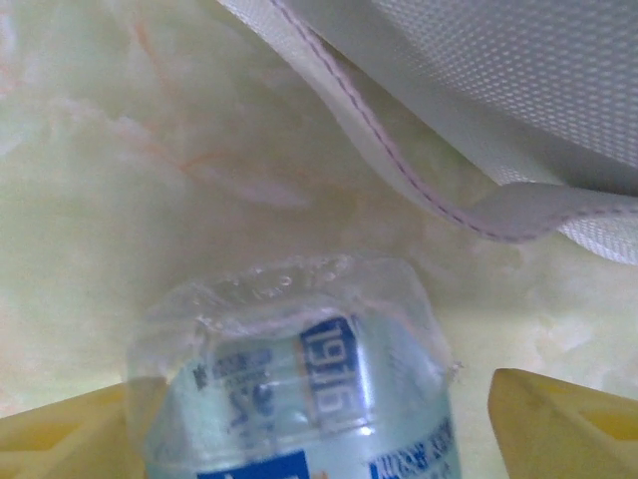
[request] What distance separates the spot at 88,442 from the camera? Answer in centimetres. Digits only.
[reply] 6.4
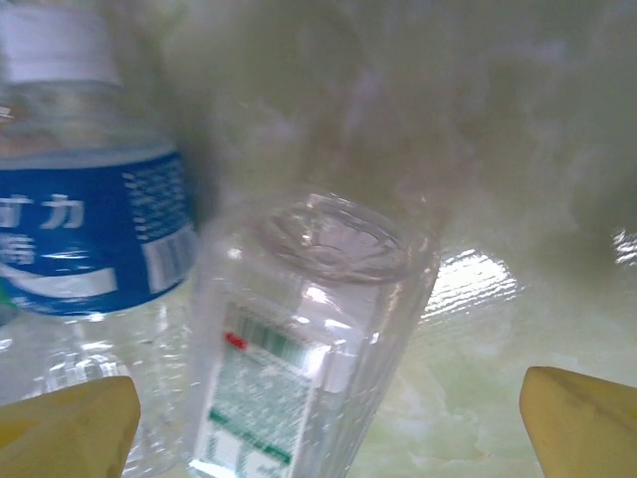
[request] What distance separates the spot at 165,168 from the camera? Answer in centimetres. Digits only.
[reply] 13.2
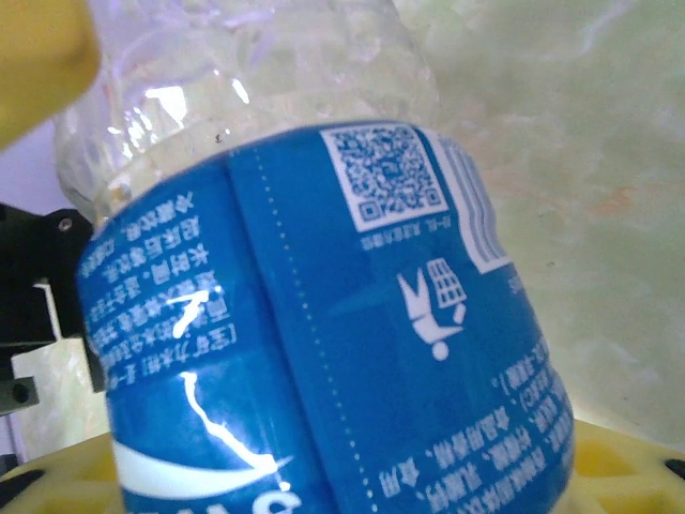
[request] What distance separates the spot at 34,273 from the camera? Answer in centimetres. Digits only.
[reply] 13.4
